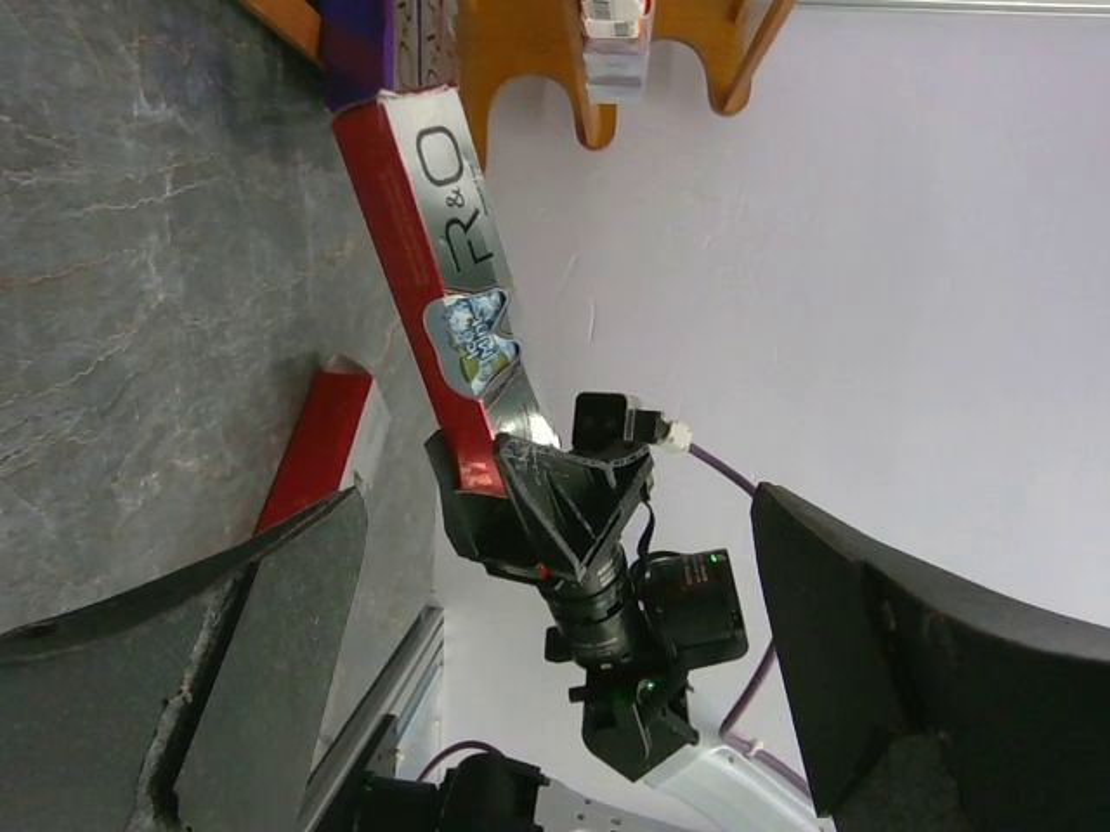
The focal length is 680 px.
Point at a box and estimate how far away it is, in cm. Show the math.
Location: (406, 146)
Edge pixels: (389, 94), (505, 432)
Span in pixels = √((505 − 389)² + (432 − 94)²) = 357 px
True span ≈ 15.5 cm
Distance from the camera = focal length × true span ÷ span in pixels = 680 × 15.5 ÷ 357 = 29.5 cm
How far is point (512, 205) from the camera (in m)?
0.751
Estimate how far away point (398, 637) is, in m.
0.663
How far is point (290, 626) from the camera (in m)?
0.108
